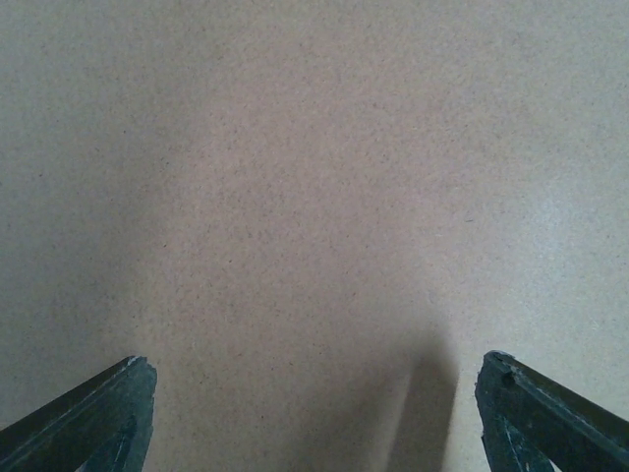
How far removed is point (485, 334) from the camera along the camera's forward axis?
0.111 m

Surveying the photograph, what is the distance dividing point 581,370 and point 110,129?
0.516ft

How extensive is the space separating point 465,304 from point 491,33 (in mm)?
90

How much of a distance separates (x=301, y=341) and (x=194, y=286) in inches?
1.37

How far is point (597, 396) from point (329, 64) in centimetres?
12.7

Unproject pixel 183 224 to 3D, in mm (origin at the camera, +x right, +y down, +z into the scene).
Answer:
(-38, -5, 114)

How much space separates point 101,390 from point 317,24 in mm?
119

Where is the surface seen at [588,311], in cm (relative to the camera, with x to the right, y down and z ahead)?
(8.2, 2.1, 11.3)

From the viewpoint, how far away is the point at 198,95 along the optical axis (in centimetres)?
12.0

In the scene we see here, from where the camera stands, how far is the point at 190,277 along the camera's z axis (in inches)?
4.41

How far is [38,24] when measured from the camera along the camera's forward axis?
0.121m

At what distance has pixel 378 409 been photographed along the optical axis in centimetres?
10.7

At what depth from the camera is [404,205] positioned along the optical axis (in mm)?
118

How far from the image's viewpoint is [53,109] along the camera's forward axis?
0.385 feet

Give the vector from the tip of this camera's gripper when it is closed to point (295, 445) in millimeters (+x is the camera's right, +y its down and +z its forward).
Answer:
(-6, 23, 10)

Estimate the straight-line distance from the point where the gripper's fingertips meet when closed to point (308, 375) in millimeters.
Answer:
16

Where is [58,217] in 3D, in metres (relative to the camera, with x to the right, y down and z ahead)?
(-0.075, -0.007, 0.113)

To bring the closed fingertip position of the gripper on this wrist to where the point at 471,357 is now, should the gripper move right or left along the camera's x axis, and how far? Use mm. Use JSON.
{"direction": "right", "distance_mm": 45}

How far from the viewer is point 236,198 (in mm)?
116

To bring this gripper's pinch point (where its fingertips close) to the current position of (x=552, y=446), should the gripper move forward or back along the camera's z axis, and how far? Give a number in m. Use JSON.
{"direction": "back", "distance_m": 0.029}

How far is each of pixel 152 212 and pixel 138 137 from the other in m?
0.024

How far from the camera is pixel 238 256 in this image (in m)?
0.114
